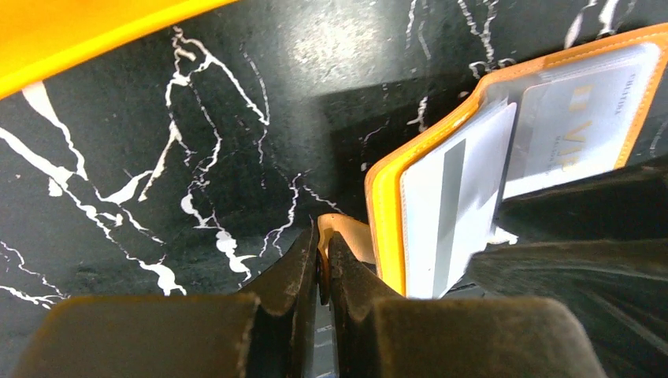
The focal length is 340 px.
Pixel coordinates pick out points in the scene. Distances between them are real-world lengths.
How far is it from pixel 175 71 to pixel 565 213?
0.146 metres

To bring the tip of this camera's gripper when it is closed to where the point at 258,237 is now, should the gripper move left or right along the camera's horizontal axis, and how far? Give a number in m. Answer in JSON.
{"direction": "left", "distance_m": 0.030}

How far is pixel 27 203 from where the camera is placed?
121 mm

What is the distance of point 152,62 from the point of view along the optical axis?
0.105 meters

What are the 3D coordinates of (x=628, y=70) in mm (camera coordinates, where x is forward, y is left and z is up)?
(137, -122, 50)

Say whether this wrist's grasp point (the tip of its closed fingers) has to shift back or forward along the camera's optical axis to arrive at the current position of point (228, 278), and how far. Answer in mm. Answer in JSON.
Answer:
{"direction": "forward", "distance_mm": 19}

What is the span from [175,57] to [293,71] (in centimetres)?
3.8

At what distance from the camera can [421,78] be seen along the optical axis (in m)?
0.131

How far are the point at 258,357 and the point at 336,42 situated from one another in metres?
0.102

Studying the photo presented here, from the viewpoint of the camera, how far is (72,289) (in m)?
0.149

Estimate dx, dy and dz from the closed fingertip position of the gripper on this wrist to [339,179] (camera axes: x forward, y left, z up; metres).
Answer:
(0.000, -0.008, 0.024)

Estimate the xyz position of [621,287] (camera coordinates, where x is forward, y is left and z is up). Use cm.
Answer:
(8.7, -7.6, -2.5)

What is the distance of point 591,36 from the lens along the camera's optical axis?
138mm

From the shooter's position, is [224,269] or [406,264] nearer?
[406,264]

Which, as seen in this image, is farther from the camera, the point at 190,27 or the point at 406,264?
the point at 406,264

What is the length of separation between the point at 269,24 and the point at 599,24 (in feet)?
0.436

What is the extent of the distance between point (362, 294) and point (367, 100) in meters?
0.079

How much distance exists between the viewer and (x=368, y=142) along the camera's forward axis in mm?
142

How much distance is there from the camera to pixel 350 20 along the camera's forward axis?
0.368ft

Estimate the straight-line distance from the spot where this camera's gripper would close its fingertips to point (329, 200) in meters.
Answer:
0.016

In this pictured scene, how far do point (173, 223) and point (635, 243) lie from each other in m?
0.153

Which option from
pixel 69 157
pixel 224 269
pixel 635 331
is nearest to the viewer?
pixel 635 331

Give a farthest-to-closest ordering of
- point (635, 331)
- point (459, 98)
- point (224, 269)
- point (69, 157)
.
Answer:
point (224, 269)
point (459, 98)
point (69, 157)
point (635, 331)

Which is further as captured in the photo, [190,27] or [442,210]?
[442,210]

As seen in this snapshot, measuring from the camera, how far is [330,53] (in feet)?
0.385

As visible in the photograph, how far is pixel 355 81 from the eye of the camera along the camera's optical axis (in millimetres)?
125

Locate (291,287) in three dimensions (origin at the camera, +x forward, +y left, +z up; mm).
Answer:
(82, 9, -23)
